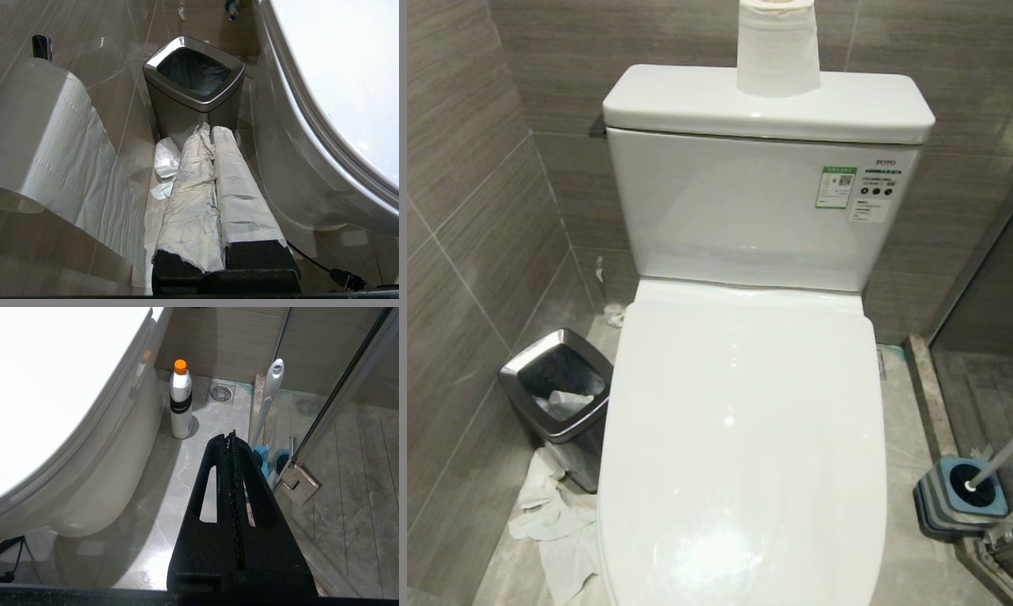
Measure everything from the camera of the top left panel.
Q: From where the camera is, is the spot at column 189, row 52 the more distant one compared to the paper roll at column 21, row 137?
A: yes
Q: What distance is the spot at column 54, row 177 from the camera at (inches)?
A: ~7.5 inches
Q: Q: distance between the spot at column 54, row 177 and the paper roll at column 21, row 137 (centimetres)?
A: ~3.6 centimetres
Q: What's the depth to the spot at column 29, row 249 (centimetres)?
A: ~30.2 centimetres
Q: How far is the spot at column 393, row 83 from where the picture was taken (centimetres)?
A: ~40.0 centimetres
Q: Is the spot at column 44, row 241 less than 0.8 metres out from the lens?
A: yes
